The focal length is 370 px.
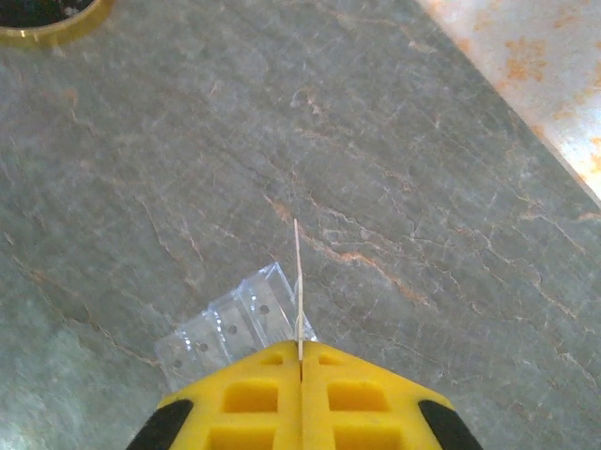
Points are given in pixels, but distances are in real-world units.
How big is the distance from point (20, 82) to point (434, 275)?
0.444 meters

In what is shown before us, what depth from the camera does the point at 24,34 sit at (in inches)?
14.13

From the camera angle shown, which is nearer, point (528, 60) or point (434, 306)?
point (434, 306)

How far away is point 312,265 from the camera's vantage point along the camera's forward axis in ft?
1.091

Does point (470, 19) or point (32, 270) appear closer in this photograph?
point (32, 270)

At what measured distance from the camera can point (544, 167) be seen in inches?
16.11

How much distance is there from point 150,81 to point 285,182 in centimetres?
17.9

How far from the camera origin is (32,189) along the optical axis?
1.057 feet

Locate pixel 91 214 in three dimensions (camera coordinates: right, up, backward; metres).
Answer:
(-0.188, 0.007, -0.322)

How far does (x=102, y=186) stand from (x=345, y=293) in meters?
0.240

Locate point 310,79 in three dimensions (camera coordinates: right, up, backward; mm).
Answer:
(7, 159, -408)

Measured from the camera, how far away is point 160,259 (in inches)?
12.45

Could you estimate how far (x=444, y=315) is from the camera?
1.092 ft

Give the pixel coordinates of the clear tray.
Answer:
(225,333)

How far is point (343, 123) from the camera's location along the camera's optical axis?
0.393 meters

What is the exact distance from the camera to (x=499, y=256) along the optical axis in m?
0.362

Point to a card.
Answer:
(298, 281)

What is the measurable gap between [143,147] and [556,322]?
16.86 inches

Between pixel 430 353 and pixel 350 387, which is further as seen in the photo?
pixel 430 353
